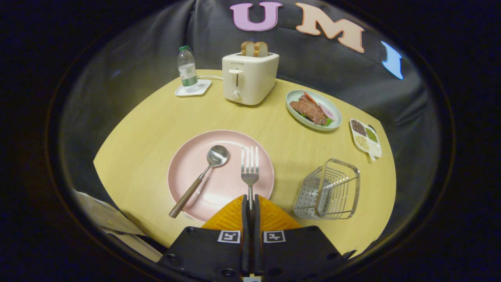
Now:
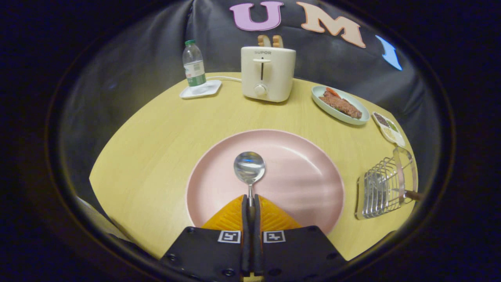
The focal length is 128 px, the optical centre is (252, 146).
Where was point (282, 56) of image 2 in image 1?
[254, 67]
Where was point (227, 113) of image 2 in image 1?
[208, 114]
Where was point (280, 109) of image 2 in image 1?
[251, 111]
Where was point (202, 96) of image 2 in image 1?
[192, 95]
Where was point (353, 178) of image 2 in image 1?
[296, 180]
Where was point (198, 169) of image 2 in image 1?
[177, 156]
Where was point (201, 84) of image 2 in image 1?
[193, 84]
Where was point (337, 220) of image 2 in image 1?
hidden
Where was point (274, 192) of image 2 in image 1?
[224, 177]
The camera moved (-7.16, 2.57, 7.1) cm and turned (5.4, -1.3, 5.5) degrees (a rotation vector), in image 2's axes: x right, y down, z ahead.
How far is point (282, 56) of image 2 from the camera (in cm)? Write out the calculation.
Match in image 1: (254, 67)
Lens distortion: too large to triangulate
Depth: about 19.6 cm
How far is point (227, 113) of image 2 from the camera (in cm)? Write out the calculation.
Match in image 1: (208, 114)
Lens distortion: too large to triangulate
Depth: about 28.7 cm
